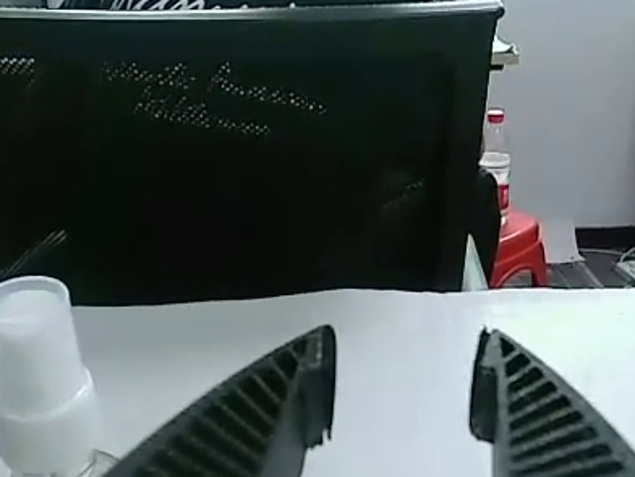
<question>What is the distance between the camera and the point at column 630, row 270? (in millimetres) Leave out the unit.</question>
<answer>2005</answer>
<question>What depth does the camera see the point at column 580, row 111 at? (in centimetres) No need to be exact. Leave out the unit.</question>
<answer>206</answer>
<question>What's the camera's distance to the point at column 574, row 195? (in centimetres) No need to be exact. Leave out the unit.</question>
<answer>215</answer>
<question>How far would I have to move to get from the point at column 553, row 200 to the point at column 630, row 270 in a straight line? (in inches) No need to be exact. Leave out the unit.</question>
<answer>12</answer>
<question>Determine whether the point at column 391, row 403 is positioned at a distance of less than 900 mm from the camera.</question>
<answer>Yes</answer>
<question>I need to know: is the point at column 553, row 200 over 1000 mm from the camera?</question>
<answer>Yes</answer>
